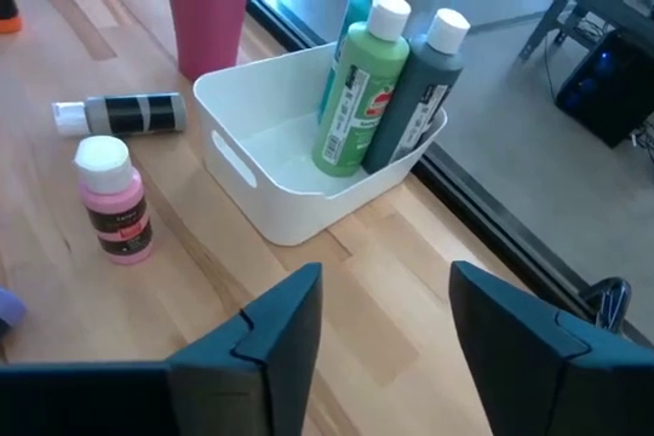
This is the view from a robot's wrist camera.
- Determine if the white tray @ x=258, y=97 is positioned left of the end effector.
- yep
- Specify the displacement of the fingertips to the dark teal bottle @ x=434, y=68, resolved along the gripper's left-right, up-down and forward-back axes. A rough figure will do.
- right 5cm, up 5cm and forward 23cm
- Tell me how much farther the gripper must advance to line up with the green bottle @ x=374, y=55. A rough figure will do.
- 22cm
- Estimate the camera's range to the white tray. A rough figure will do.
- 36cm
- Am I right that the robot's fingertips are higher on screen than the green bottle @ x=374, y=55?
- nope
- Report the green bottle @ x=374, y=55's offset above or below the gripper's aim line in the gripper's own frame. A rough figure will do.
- up 6cm
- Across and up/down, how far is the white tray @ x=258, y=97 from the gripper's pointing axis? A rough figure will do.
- left 10cm and up 3cm
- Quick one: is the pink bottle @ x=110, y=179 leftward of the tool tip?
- yep
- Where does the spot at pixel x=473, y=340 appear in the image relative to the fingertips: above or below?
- below
